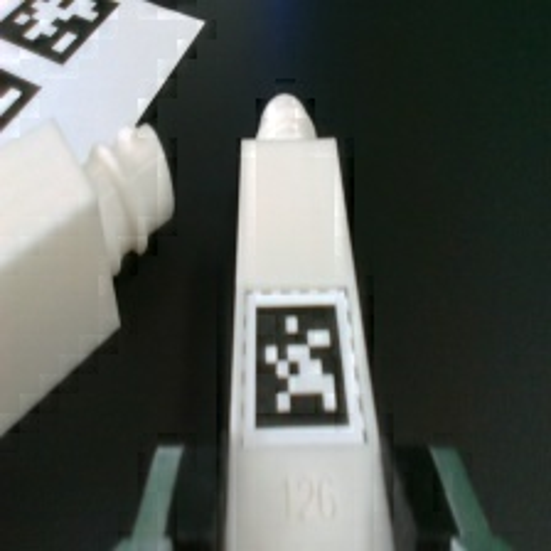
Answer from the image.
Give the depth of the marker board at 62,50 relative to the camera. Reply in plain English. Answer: That's 0.201 metres.
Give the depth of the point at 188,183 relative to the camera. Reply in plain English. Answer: That's 0.161 metres.
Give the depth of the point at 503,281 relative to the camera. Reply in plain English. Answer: That's 0.148 metres.
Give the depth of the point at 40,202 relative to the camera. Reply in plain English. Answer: That's 0.105 metres.
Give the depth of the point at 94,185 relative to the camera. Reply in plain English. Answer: That's 0.119 metres.
